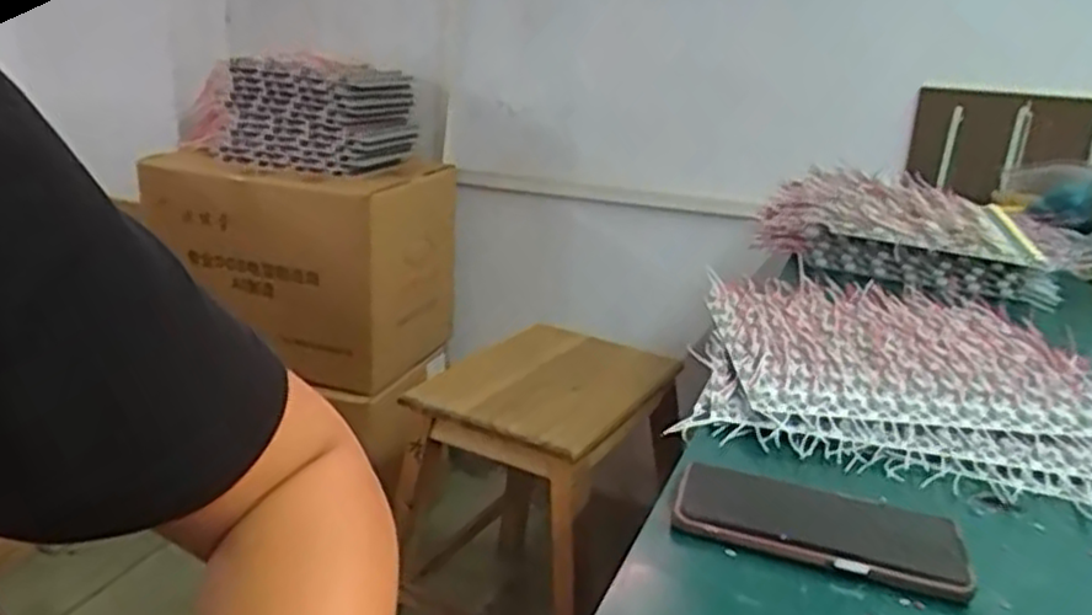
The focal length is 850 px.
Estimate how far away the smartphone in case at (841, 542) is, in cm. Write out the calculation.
Edge pixels: (676, 491), (971, 567)
Physical span ≈ 18.0 cm
Span in pixels = √((971 − 676)² + (567 − 491)²) = 305 px
Depth = focal length × physical span ÷ span in pixels = 850 × 18.0 ÷ 305 = 50.2 cm
